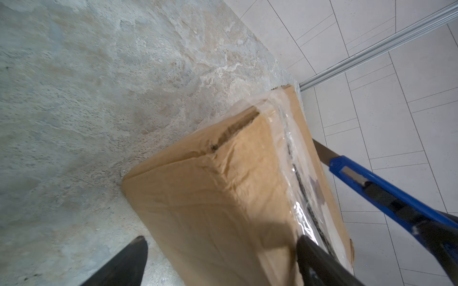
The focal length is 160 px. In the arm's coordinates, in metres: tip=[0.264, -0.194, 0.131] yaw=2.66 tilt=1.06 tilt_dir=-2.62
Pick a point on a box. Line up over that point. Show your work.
Box: pixel (226, 197)
Spot straight below the gripper: (220, 244)
Error right in the picture ~ -0.022 m, after correcting for the viewing angle (in raw pixels, the point is right of the landing spot)
Error up in the picture ~ 0.022 m
Picture right, in the arm's axes = (cos(yaw), sin(yaw)) = (cos(2.66), sin(2.66)) = (-0.886, 0.463)
Picture up, in the arm's axes = (-sin(yaw), cos(yaw)) = (-0.463, -0.886)
Move = error right * picture right + error up * picture up = -0.022 * (-0.886, 0.463) + 0.022 * (-0.463, -0.886) = (0.009, -0.030) m
New position = tip + move = (0.264, -0.194) + (0.009, -0.030) = (0.273, -0.224) m
Length of the move = sqrt(0.009**2 + (-0.030)**2) = 0.031 m
Lined up already (within 0.02 m)? 0.031 >= 0.02, so no
